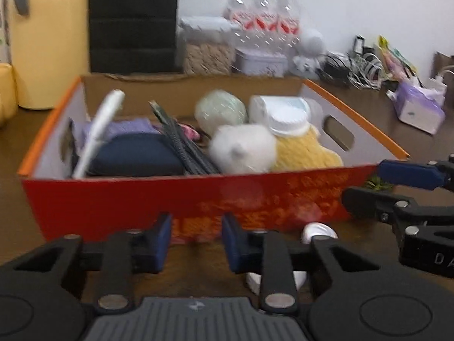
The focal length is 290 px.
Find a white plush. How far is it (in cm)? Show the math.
Position in the image: (243, 147)
Edge pixels: (208, 149), (276, 149)
Size in the image = 276 − 208 = 68 px
Actual size ≈ 6.6 cm
Distance from the camera = focal length × actual size / size in the image = 290 × 6.6 / 68 = 28.1 cm
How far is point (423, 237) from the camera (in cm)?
9.4
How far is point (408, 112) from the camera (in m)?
0.482
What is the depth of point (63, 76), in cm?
40.1
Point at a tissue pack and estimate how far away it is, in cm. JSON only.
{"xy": [419, 107], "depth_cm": 46.4}
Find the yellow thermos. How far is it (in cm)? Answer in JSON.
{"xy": [46, 22], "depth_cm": 34.7}
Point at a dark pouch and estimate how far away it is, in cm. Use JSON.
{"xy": [134, 158], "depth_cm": 19.9}
